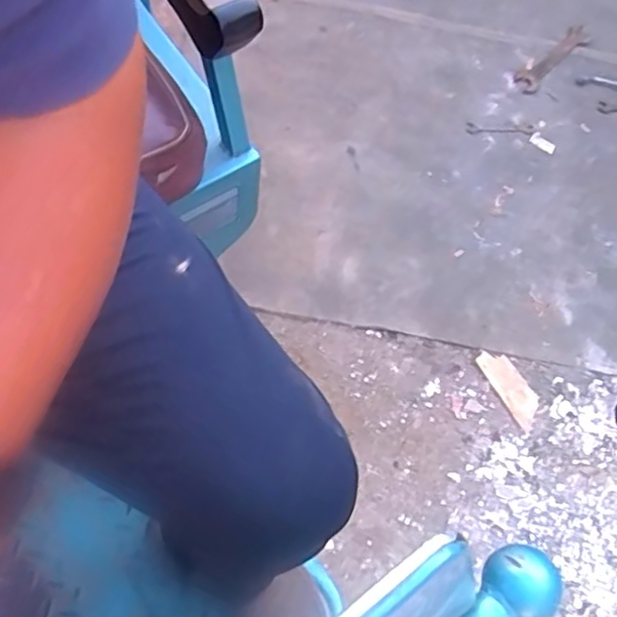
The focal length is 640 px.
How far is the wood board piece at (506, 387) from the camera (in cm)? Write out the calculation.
Opposite edges: (480, 352), (532, 428)
Real span ≈ 16.9 cm
Span in the image = sqrt((532 - 480)^2 + (428 - 352)^2) = 92 px
Depth = focal length * real span / span in the image = 640 * 16.9 / 92 = 117.6 cm
